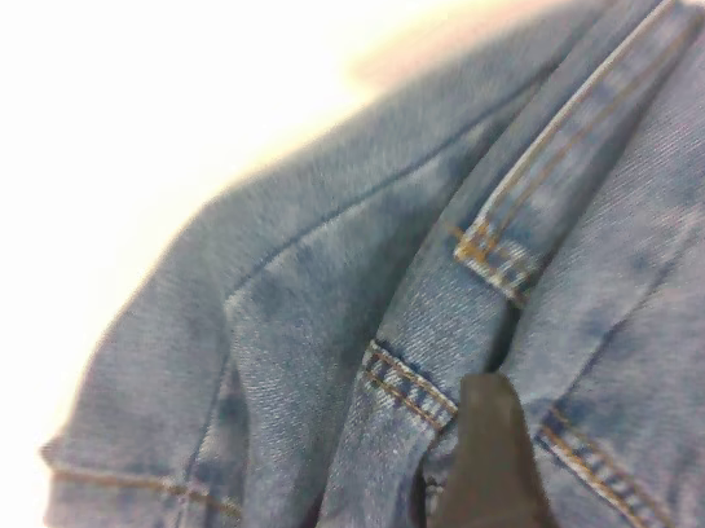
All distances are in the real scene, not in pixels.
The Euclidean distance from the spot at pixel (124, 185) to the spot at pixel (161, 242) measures 0.8 in.
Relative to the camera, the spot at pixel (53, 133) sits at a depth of 9.7 in.
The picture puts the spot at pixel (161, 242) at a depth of 9.8 in.
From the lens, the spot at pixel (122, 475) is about 9.6 in away.
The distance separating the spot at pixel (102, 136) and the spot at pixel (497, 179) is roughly 4.8 in.
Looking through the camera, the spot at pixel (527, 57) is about 8.5 in away.
